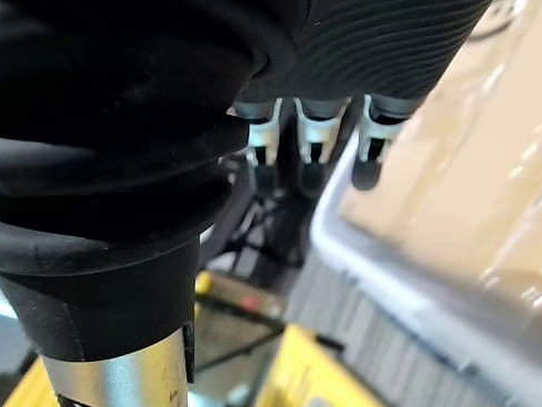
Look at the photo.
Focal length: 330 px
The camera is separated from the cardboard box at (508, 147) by 7.9 inches.
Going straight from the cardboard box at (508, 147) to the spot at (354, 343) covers 31.0 inches.
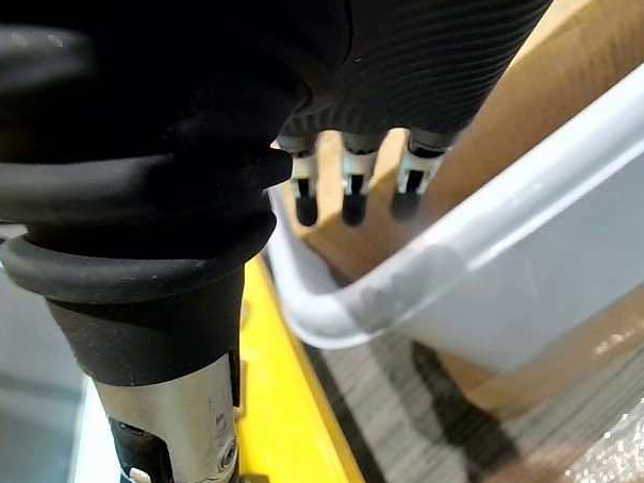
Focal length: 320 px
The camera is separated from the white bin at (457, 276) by 6.4 inches.
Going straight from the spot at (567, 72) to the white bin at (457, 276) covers 4.6 inches.
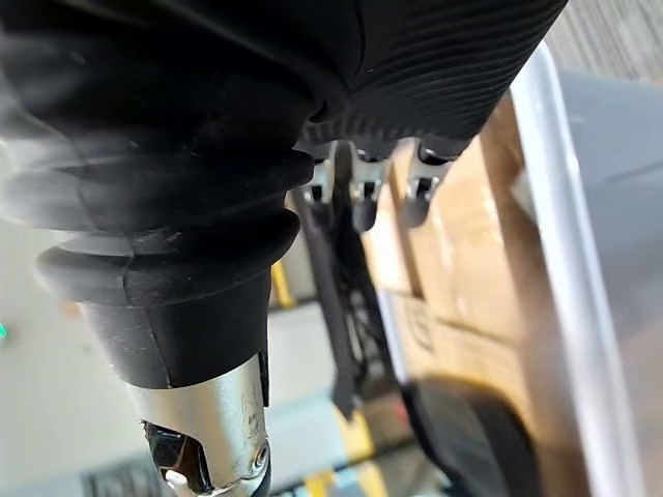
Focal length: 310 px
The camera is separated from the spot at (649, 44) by 18.9 inches.
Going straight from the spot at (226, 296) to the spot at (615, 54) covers 31.4 inches.
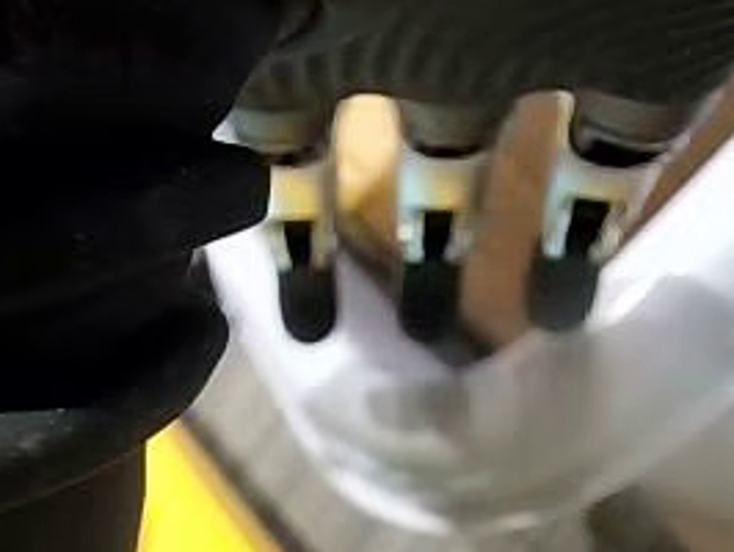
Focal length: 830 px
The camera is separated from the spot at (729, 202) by 5.5 inches.
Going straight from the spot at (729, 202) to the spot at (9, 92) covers 4.7 inches.
